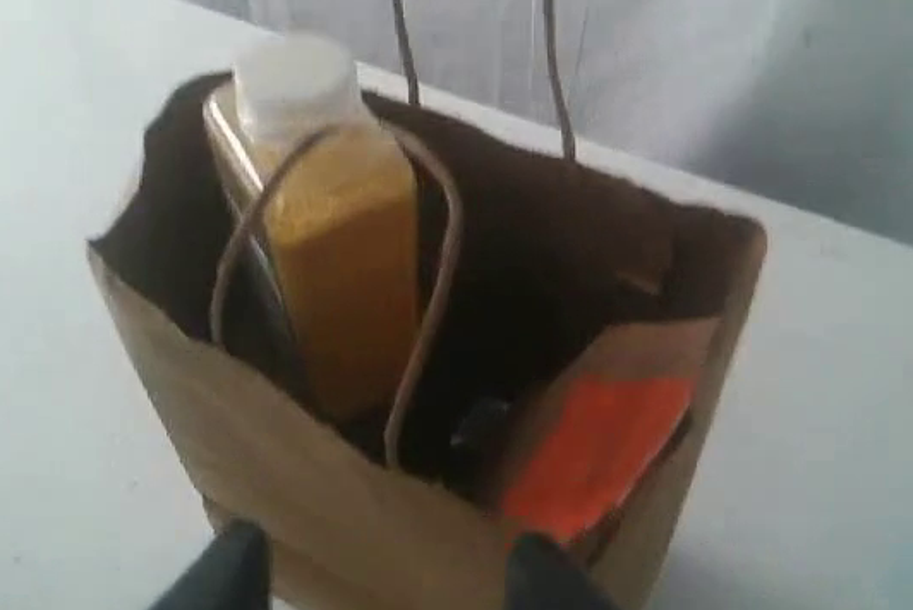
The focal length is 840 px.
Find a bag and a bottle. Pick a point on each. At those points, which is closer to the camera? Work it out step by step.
Bag: pixel (575, 260), depth ≈ 34.6 cm
Bottle: pixel (335, 246), depth ≈ 28.2 cm
Depths: 28.2 < 34.6
Closer: bottle
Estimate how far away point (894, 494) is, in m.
0.499
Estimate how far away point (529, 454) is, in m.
0.337
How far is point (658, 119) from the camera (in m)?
0.752
